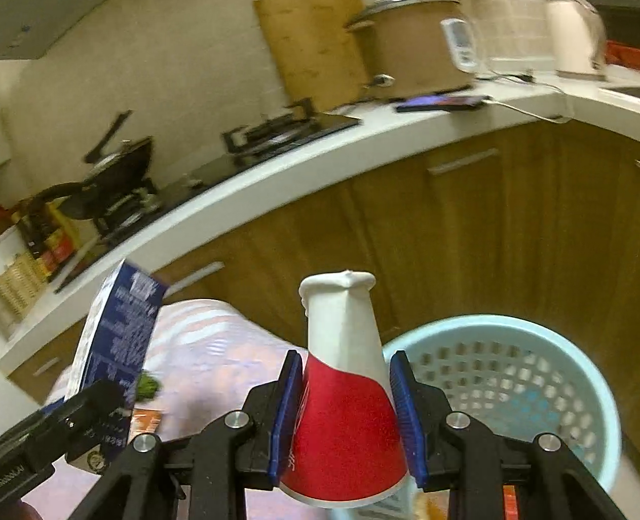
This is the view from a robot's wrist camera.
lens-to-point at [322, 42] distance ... 76.7 cm.
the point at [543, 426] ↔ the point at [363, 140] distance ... 44.5 cm.
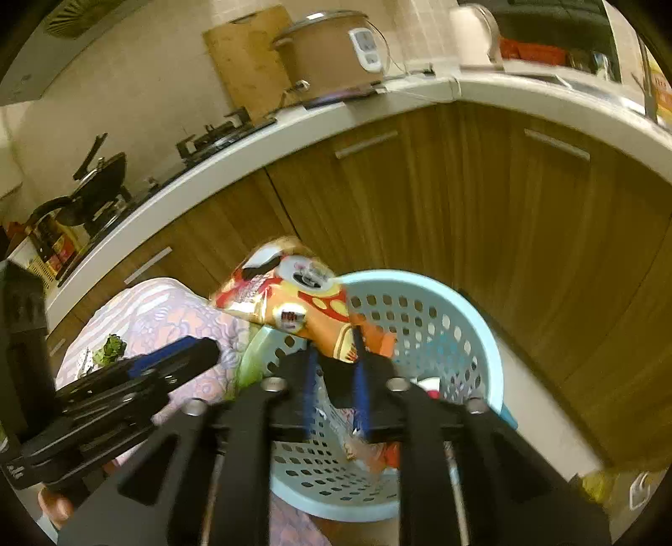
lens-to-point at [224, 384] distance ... 22.4 cm.
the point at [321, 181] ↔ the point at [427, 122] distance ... 27.1 cm.
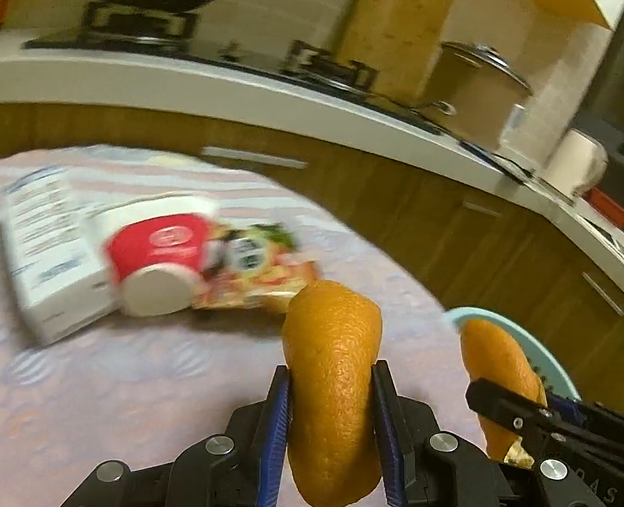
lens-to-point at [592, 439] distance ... 9.8 cm.
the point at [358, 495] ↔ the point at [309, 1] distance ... 106.7 cm.
